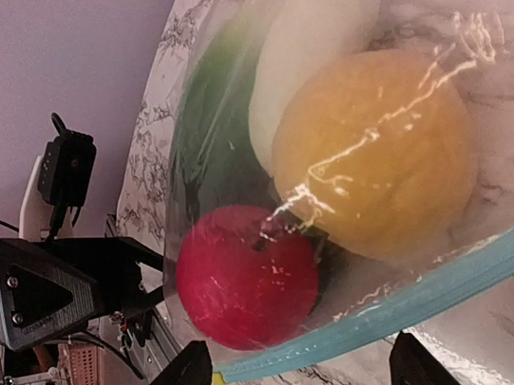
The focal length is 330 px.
### Suppose I flip the picture like a mirror. Where does the red fruit located at (247, 292) land relative to the yellow-orange round fruit located at (373, 152): right or left?
Right

### Suppose I rotate this shot 90° clockwise to make it portrait. Will the yellow-orange round fruit located at (373, 152) sit lower or higher in the frame than the red fruit located at (247, 292)?
Lower

### If paint floods the photo upward from the bottom, does the yellow-orange round fruit located at (373, 152) stay clear of it longer than the red fruit located at (247, 292)?
Yes

### If the photo were flipped upside down, which of the yellow-orange round fruit located at (373, 152) or the red fruit located at (247, 292) would end up nearer the top edge?
The red fruit

